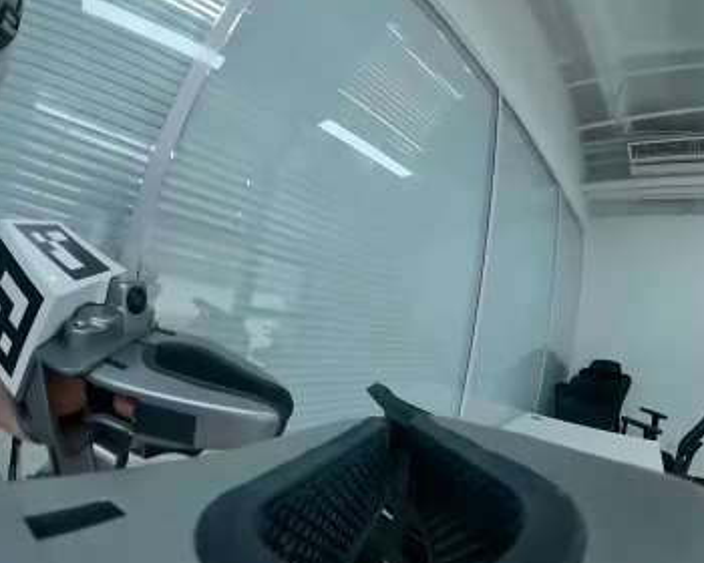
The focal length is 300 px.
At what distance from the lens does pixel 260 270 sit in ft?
2.179

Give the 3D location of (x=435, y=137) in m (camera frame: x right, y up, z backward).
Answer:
(0.288, 0.518, -0.991)

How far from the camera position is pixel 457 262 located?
1.119 meters

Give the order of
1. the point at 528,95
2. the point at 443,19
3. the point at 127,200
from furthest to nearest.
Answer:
1. the point at 528,95
2. the point at 443,19
3. the point at 127,200

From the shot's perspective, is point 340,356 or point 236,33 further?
point 340,356

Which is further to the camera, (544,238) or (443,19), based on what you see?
(544,238)

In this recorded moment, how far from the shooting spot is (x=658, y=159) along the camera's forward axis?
193.6 centimetres

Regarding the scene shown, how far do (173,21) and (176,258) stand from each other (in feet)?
1.624

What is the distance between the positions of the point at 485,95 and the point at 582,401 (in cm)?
240.7

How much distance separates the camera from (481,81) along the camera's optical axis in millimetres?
1172

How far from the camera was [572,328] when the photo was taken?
254.3cm

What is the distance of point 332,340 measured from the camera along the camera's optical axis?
0.790 meters

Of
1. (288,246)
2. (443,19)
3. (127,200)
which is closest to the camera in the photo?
(127,200)

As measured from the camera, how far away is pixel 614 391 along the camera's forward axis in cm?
194.8

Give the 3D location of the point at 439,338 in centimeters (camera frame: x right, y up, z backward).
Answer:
(31.9, -21.5, -107.9)

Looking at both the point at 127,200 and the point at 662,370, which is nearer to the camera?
the point at 127,200

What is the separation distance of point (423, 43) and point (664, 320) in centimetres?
336.0

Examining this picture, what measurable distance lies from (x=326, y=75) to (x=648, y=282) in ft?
11.604

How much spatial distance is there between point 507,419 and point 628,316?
6.963 ft

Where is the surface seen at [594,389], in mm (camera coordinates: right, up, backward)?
(2057, -976, -2054)

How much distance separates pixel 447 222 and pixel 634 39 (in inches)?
102.02

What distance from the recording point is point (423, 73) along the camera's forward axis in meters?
0.928

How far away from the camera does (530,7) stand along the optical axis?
1638mm
